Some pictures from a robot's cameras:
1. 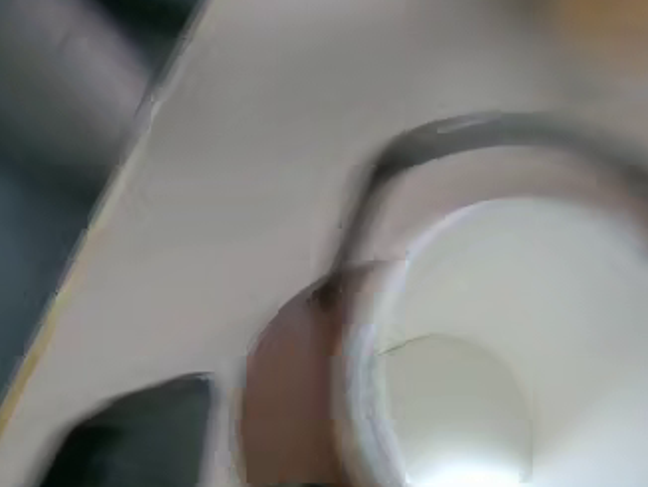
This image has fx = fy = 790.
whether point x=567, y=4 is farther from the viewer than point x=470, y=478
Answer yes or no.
yes

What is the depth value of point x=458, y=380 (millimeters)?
It's roughly 242 mm from the lens.

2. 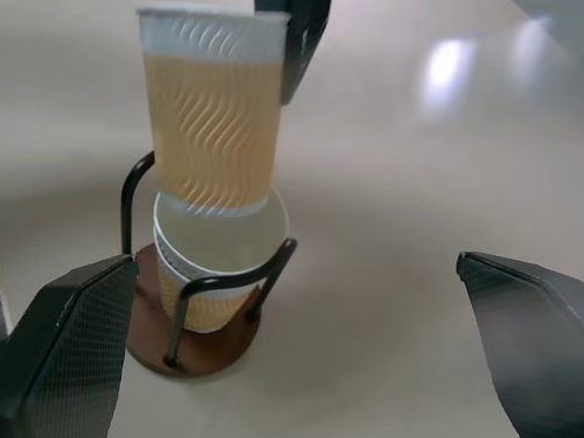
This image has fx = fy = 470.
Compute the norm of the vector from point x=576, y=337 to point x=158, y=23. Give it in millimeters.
Looks like 157 mm.

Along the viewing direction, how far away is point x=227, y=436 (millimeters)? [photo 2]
Maybe 287 mm.

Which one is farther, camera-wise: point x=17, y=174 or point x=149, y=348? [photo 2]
point x=17, y=174

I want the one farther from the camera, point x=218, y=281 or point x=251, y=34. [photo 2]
It's point x=218, y=281.

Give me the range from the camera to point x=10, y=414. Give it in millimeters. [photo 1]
240 mm from the camera.

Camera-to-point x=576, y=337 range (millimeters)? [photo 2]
The camera is 71 mm from point x=576, y=337.

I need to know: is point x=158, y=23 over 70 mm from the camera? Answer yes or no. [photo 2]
yes

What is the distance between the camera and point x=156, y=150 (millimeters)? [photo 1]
273 mm from the camera.

